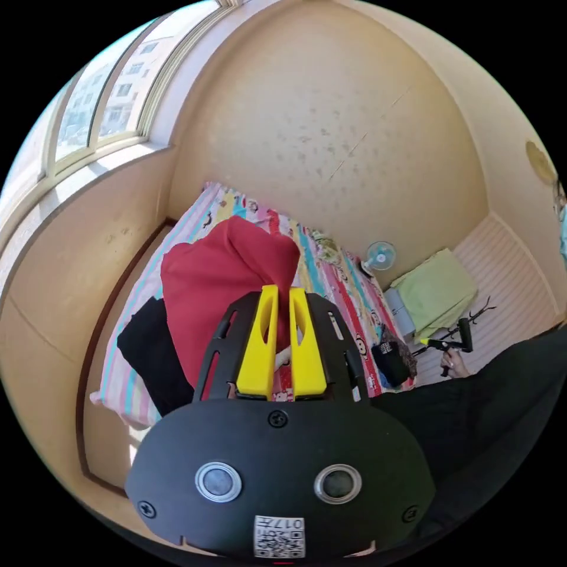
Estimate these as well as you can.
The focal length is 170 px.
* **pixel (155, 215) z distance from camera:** 131.0 cm
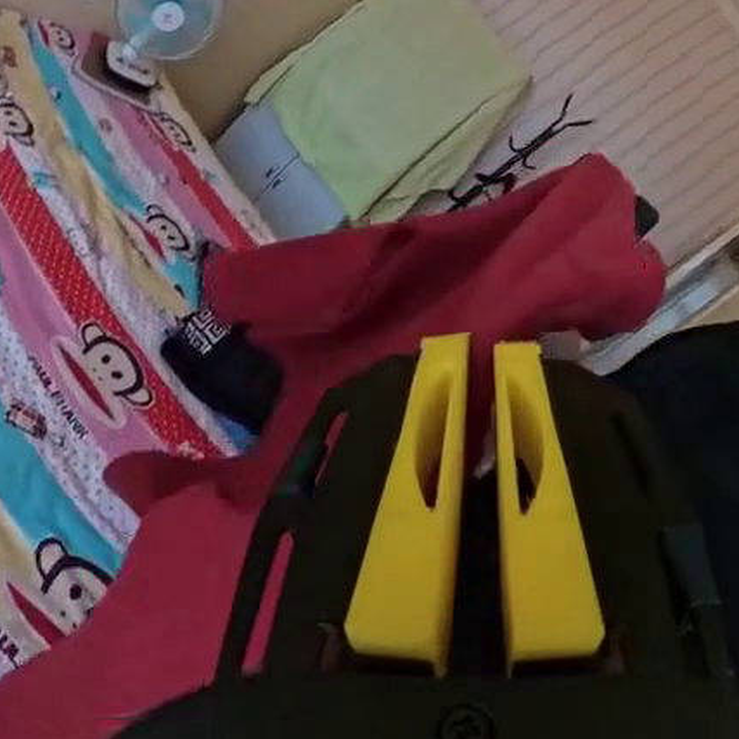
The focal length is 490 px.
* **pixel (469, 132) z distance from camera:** 228.2 cm
